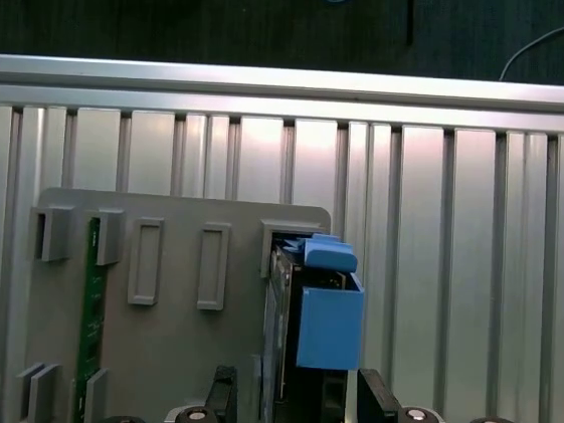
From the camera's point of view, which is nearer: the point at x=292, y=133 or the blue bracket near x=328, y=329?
blue bracket near x=328, y=329
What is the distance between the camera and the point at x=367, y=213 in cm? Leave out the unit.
29.3
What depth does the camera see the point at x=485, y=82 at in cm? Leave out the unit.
29.8
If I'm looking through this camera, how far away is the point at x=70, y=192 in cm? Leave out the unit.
27.7
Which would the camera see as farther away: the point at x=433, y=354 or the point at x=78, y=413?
point at x=433, y=354
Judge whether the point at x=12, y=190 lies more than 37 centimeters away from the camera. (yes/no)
no
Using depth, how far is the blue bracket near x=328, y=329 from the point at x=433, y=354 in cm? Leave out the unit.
20.0
